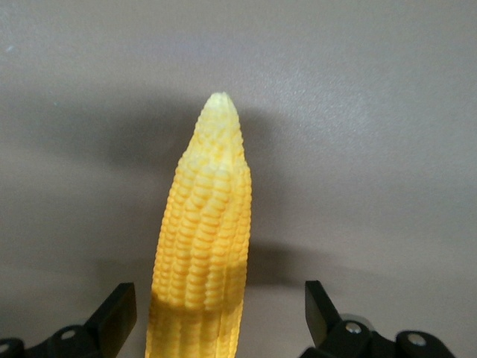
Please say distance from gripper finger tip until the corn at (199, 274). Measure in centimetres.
4.9 centimetres

